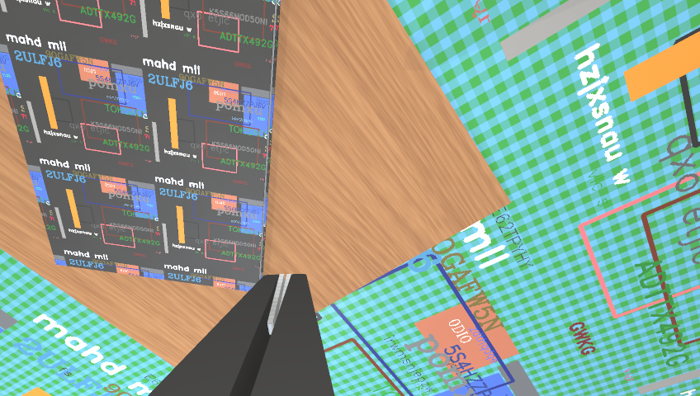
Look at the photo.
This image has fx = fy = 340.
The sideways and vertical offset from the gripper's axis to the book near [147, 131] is 0.090 m to the left and 0.030 m up.
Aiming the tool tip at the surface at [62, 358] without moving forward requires 0.236 m to the left and 0.186 m down.
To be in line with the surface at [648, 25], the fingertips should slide 0.182 m to the right.
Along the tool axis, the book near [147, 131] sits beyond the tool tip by 0.092 m.
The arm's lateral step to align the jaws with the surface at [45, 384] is 0.267 m to the left.
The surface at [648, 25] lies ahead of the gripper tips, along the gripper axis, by 0.098 m.
